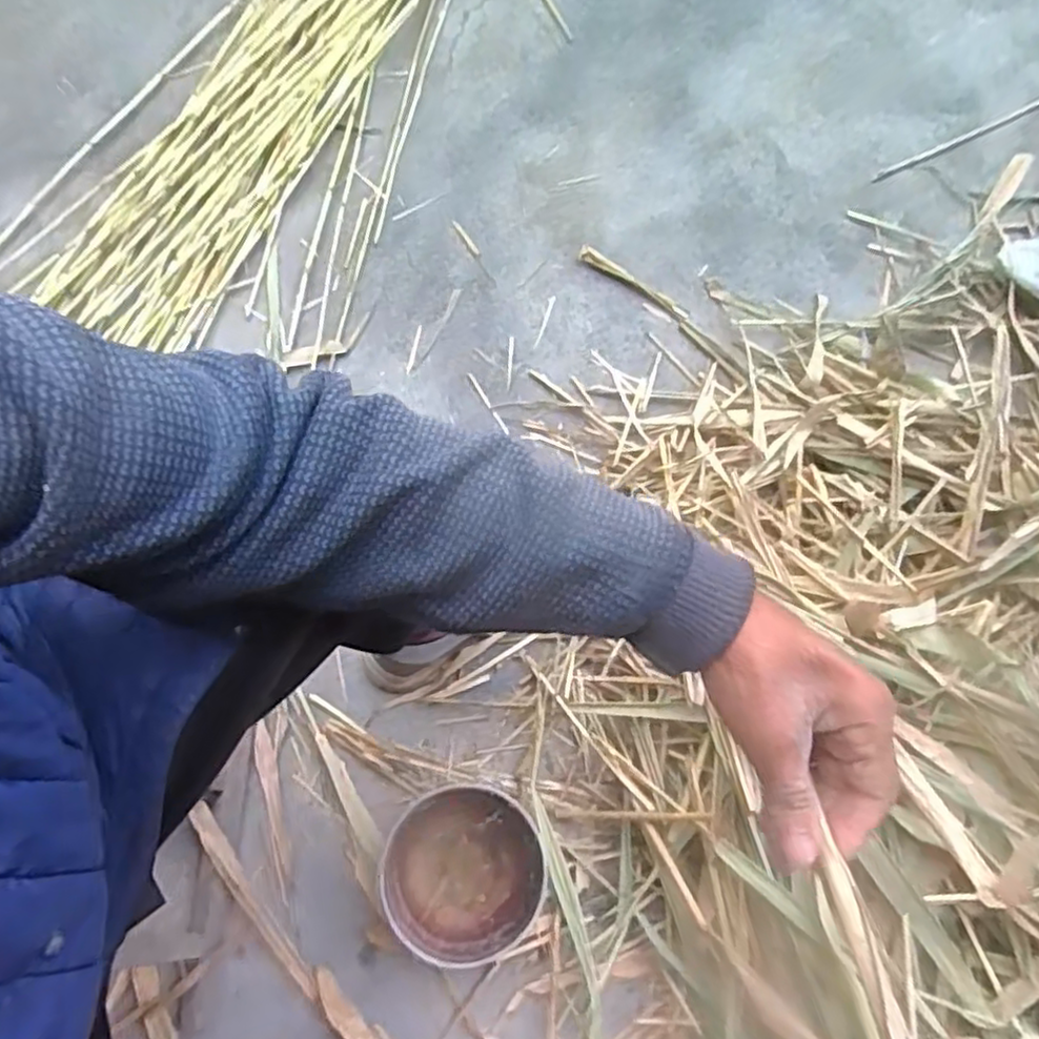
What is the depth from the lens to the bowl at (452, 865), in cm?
75.3
